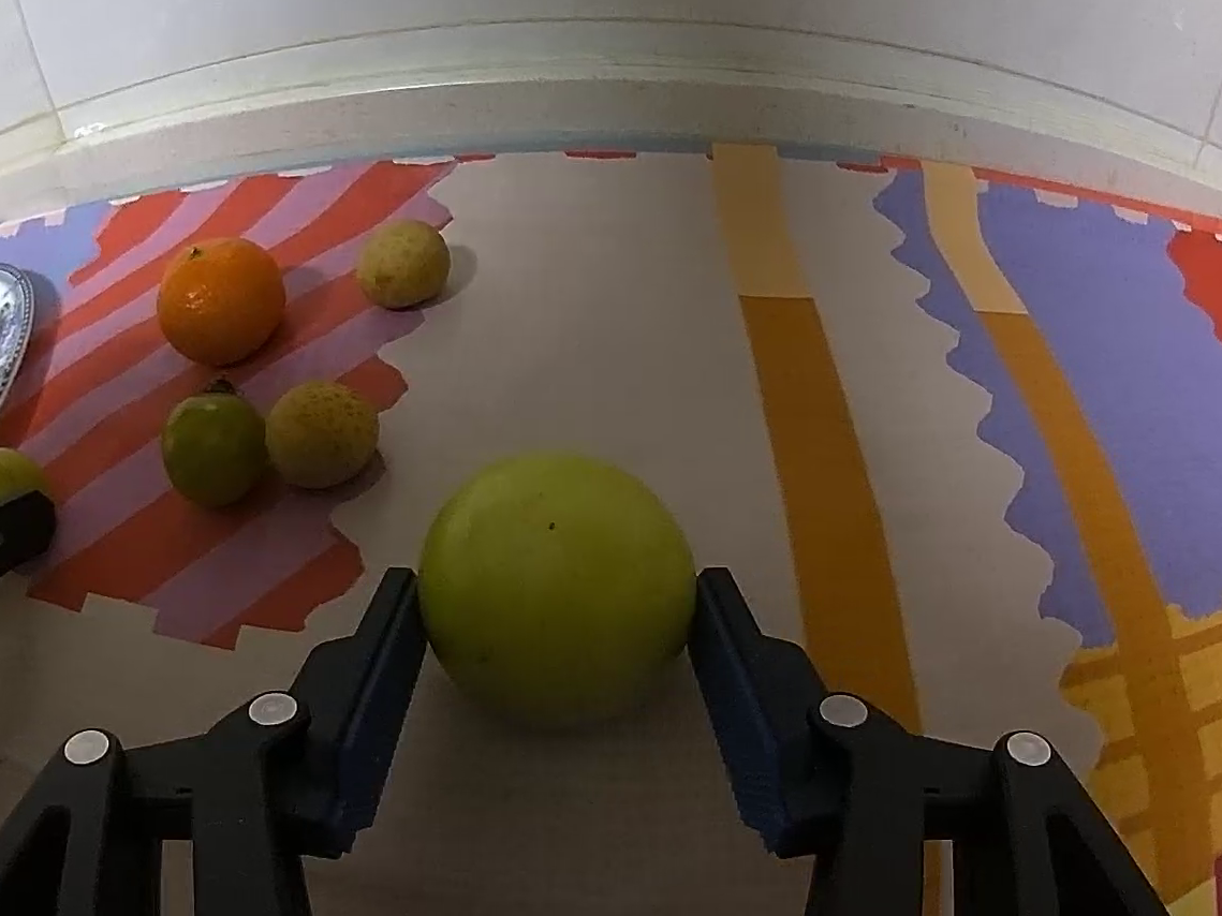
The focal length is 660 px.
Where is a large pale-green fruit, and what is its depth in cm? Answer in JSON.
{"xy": [556, 570], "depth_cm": 9.5}
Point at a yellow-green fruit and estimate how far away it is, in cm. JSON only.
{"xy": [323, 429], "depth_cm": 14.7}
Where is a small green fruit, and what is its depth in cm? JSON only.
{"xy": [216, 434], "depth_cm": 14.4}
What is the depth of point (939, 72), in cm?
21.1
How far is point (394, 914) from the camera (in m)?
0.093
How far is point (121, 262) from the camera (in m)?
0.237
